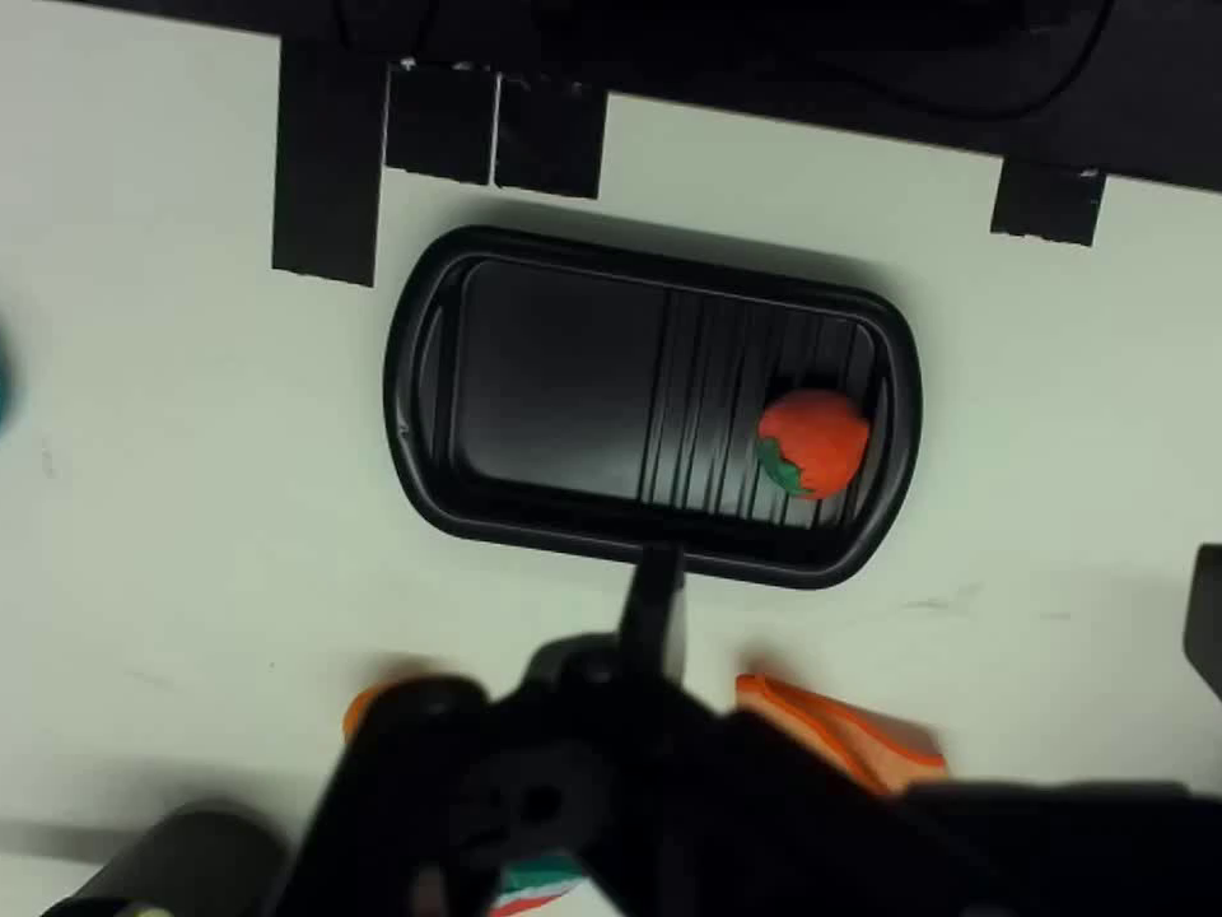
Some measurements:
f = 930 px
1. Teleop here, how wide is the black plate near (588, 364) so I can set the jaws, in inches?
Something like 6.0 in.
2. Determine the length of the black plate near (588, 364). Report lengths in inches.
Maybe 10.1 in.
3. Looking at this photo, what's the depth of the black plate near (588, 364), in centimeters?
The black plate near (588, 364) sits about 47.2 cm away.
